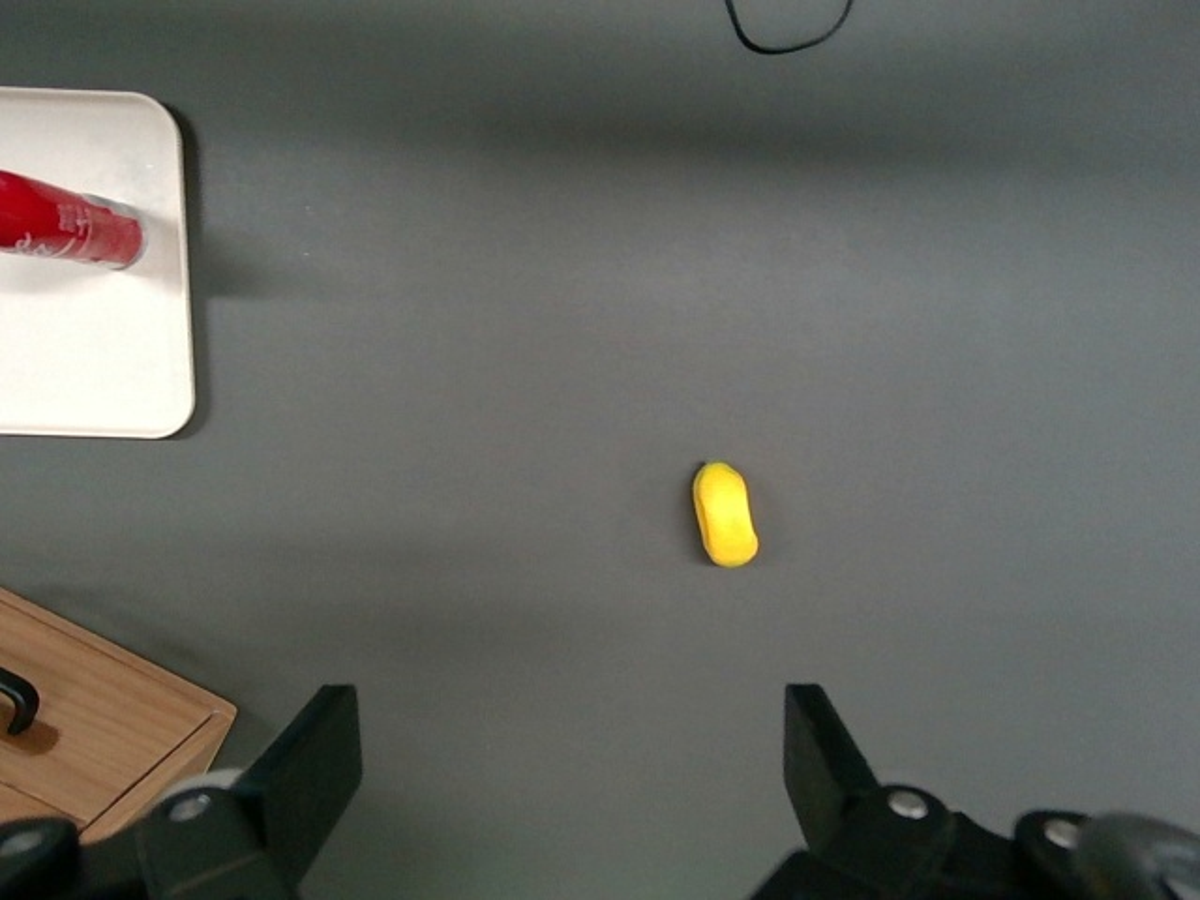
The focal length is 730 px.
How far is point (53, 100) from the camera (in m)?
0.554
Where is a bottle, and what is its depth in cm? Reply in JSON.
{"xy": [68, 222], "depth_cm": 49.4}
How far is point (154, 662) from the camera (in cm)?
62.5
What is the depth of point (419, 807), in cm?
65.1
